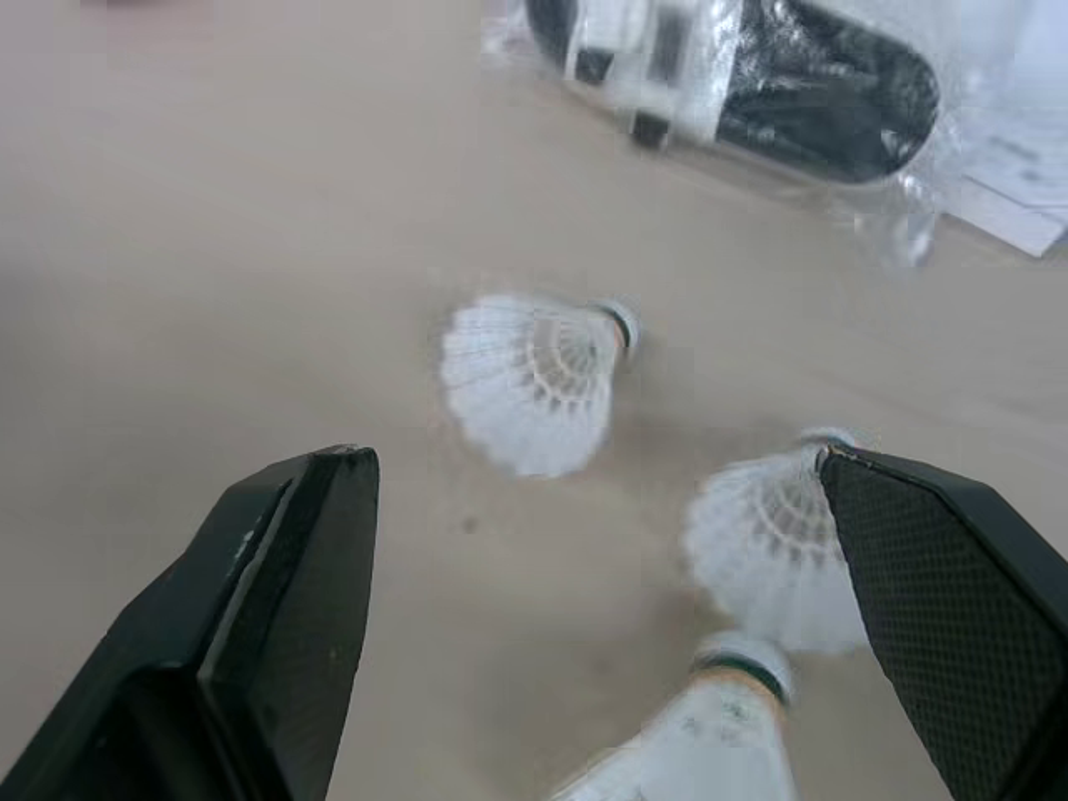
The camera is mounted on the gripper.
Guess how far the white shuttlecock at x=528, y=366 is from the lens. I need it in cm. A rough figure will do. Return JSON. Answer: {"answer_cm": 24}
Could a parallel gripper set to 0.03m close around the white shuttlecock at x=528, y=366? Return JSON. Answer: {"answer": false}
